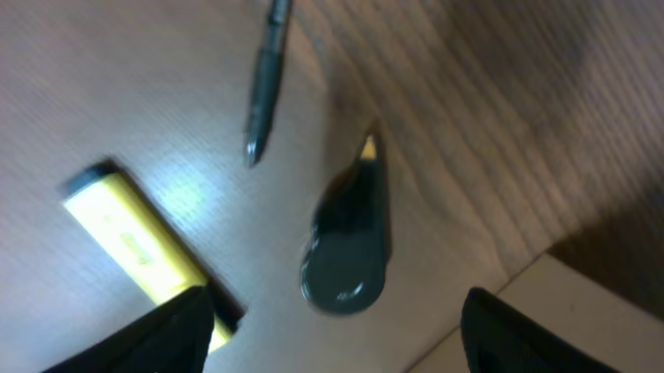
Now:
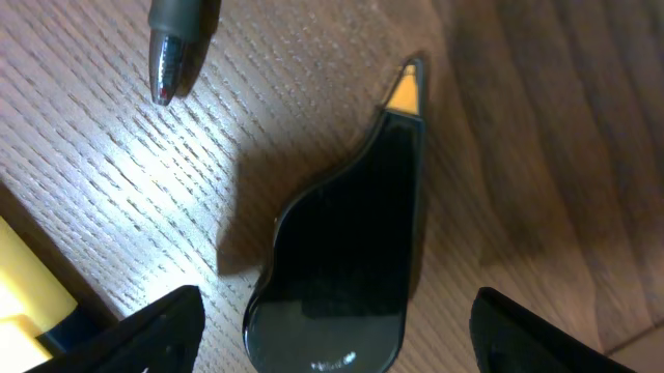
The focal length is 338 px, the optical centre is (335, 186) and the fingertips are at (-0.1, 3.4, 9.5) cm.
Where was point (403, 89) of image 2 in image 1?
[367, 148]
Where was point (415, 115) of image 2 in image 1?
[374, 159]
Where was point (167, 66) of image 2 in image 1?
[253, 151]
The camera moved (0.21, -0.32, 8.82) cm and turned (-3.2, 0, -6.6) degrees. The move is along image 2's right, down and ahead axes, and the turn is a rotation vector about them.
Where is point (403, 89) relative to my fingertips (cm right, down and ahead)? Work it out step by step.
In image 1: (367, 148)
Lens distortion: small
Corrected for the turn = (367, 148) rotated by (3.2, 0, 6.6) degrees = (373, 133)
Disparity in y = 133 - 89 = 44 px
Pixels from centre = 133 - 186 = -53 px
Depth = (focal length × move down - pixels from centre × move ahead) / disparity = (338 × (-0.32) - (-53) × 8.82) / 44 = (-108.16 - (-467.46)) / 44 = 359.3 / 44 = 8.2 cm
Right of the camera = (x - centre x) × depth / focal length = (403 - 335) × 8.2 / 338 = 1.6 cm
Down from the camera = (y - centre y) × depth / focal length = (89 - 186) × 8.2 / 338 = -2.4 cm
From the fingertips = (right, down, depth) - fingertips = (1.6, -2.4, 8.2) - (-0.1, 3.4, 9.5) = (1.7, -5.8, -1.3) cm
Is that point where the fingertips would close? no
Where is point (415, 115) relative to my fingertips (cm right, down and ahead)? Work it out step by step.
In image 1: (374, 159)
Lens distortion: small
Corrected for the turn = (374, 159) rotated by (3.2, 0, 6.6) degrees = (378, 145)
Disparity in x = 378 - 415 = -37 px
Pixels from centre = 378 - 335 = 43 px
Depth = (focal length × move right - pixels from centre × move ahead) / disparity = (338 × 0.21 - 43 × 8.82) / (-37) = (70.98 - 379.26) / (-37) = -308.28 / (-37) = 8.3 cm
Right of the camera = (x - centre x) × depth / focal length = (415 - 335) × 8.3 / 338 = 2.0 cm
Down from the camera = (y - centre y) × depth / focal length = (115 - 186) × 8.3 / 338 = -1.7 cm
From the fingertips = (right, down, depth) - fingertips = (2.0, -1.7, 8.3) - (-0.1, 3.4, 9.5) = (2.1, -5.1, -1.2) cm
Is that point where the fingertips would close? no
